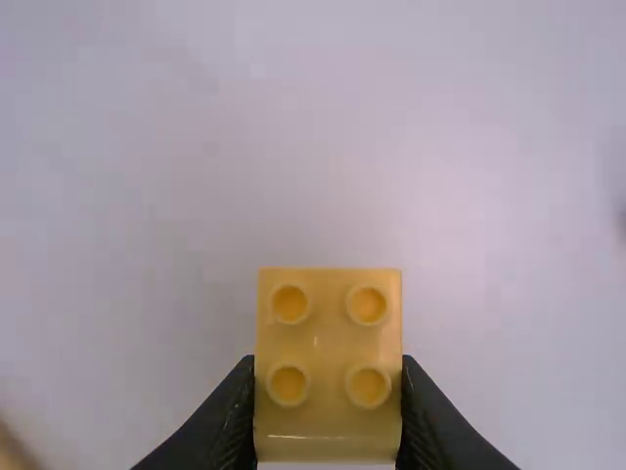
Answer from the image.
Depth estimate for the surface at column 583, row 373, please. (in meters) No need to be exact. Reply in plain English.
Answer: From where the picture was taken, the surface at column 583, row 373 is about 0.18 m away.
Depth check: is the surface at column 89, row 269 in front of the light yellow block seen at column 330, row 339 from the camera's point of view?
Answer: No.
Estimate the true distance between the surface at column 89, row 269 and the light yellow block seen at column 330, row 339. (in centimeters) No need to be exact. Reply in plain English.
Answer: A straight line from the surface at column 89, row 269 to the light yellow block seen at column 330, row 339 would be 17 cm long.
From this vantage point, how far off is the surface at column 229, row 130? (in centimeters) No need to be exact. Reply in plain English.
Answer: Looking through the camera, the surface at column 229, row 130 is about 19 cm away.
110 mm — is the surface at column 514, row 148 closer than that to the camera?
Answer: No.
